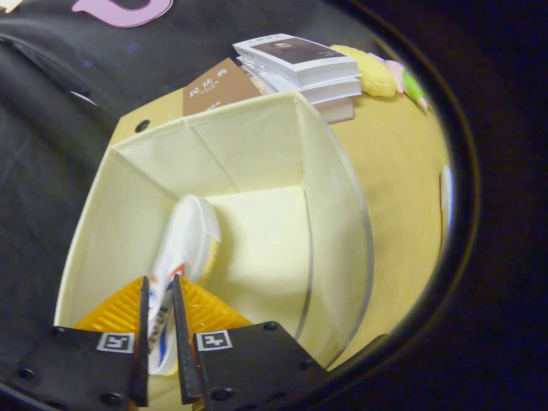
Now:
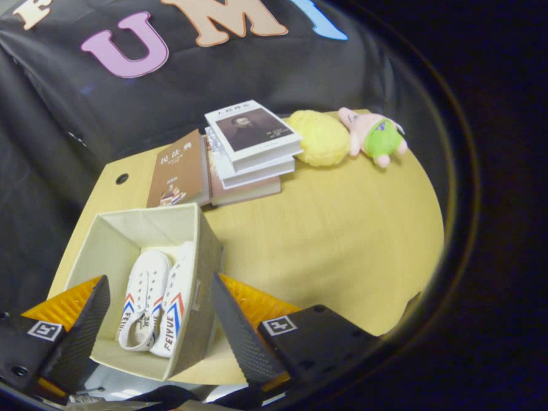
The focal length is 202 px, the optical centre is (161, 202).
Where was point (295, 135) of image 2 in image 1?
[349, 57]
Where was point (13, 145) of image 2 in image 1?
[9, 113]
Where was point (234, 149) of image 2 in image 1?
[290, 62]
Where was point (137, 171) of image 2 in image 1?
[160, 114]
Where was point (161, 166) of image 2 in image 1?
[192, 99]
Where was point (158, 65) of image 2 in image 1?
[163, 9]
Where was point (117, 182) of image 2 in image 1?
[137, 130]
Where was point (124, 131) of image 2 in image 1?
[137, 80]
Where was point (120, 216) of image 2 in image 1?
[149, 141]
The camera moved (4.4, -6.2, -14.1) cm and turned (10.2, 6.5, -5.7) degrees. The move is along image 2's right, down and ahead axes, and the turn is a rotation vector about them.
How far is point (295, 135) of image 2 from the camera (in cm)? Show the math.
In image 1: (349, 57)
Lens distortion: too large to triangulate
Depth by eye ~ 33.6 cm
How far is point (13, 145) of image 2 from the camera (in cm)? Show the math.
In image 1: (9, 113)
Lens distortion: too large to triangulate
Depth by eye ~ 64.0 cm
